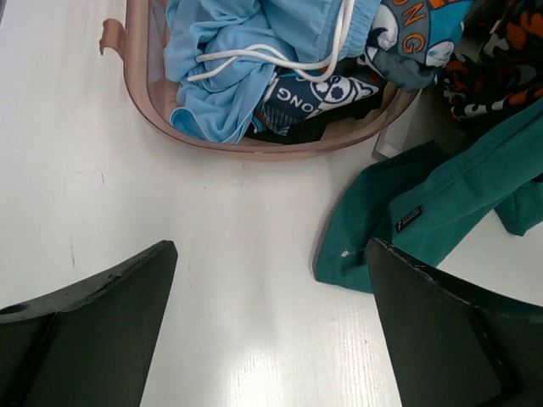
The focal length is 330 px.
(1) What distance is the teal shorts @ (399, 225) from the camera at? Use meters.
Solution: It's roughly 0.354 meters from the lens.
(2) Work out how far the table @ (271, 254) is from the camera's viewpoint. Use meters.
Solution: About 0.387 meters.
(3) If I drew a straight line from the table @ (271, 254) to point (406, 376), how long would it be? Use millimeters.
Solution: Just about 287 millimeters.
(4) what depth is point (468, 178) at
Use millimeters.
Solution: Maybe 307 millimeters.
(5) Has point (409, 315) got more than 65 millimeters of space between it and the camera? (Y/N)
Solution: Y
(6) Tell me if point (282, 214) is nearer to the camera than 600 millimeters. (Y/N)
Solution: Y
